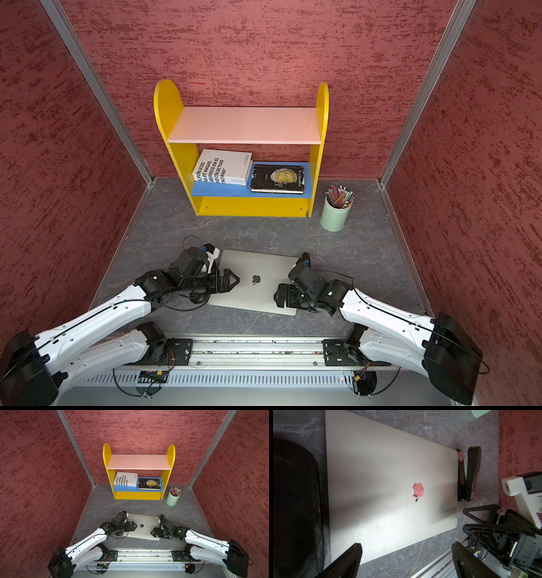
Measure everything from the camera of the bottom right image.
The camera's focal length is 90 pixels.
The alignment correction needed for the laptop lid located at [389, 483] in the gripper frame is 3.0 centimetres left and 2.7 centimetres up.
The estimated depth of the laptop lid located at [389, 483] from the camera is 16.9 centimetres.
